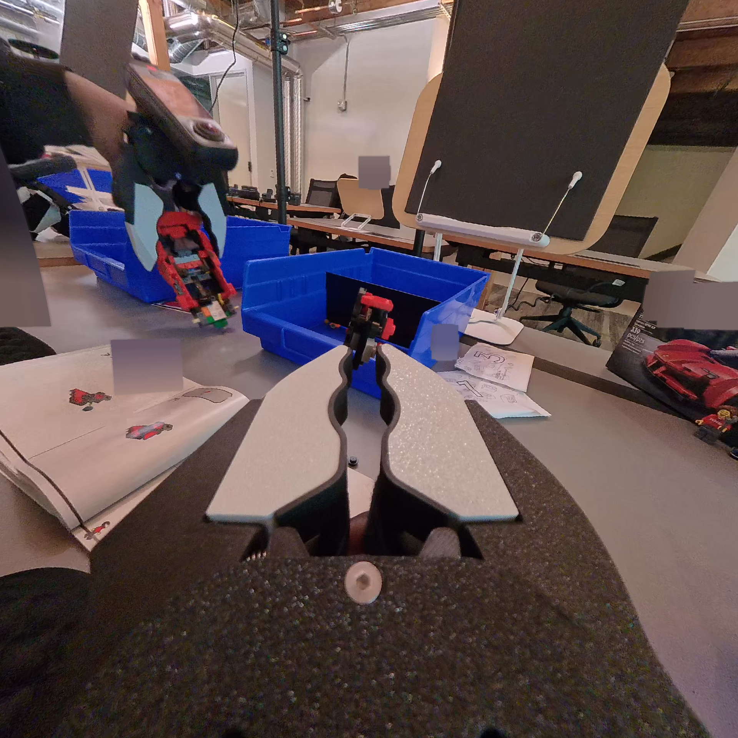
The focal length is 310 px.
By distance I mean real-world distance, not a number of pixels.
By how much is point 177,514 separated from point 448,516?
0.182ft

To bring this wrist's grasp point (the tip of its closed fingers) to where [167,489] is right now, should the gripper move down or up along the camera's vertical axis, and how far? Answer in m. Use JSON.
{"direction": "down", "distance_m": 0.036}

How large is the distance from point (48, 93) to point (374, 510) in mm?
457

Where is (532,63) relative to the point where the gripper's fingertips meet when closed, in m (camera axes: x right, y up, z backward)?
(0.230, 0.417, -0.289)

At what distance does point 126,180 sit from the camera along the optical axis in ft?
0.981

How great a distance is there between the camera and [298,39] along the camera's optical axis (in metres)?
4.559

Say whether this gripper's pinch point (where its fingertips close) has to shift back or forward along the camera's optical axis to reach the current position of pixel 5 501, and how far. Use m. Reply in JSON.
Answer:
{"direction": "forward", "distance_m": 0.034}

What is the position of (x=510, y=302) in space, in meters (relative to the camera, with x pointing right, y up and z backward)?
(1.640, 0.770, -3.595)

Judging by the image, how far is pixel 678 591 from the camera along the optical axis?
0.182m

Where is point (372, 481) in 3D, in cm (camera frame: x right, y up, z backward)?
(0.3, -8.1, -22.3)

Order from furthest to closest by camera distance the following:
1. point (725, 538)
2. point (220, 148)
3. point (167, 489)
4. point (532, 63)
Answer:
point (532, 63) → point (220, 148) → point (725, 538) → point (167, 489)

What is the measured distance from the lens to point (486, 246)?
1569 millimetres

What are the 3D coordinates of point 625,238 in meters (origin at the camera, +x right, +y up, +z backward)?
(1.954, 0.995, -2.355)

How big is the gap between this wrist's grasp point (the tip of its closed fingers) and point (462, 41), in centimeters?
61.3

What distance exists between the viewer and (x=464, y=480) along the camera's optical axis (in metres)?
0.070

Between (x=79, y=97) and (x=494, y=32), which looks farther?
(x=494, y=32)

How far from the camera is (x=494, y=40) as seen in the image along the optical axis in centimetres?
45.5

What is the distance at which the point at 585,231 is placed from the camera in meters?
0.423

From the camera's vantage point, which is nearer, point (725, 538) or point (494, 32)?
point (725, 538)

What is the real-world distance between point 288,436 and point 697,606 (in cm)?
25.6

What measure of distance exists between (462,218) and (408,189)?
11.9cm

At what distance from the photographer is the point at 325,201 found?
3322 mm

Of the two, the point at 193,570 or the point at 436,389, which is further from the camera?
the point at 436,389

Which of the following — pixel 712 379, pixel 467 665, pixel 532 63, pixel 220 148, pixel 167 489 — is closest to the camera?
pixel 467 665

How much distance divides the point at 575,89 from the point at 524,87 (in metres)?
0.067

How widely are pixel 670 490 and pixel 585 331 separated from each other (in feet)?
9.108

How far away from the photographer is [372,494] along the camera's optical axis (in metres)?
0.210
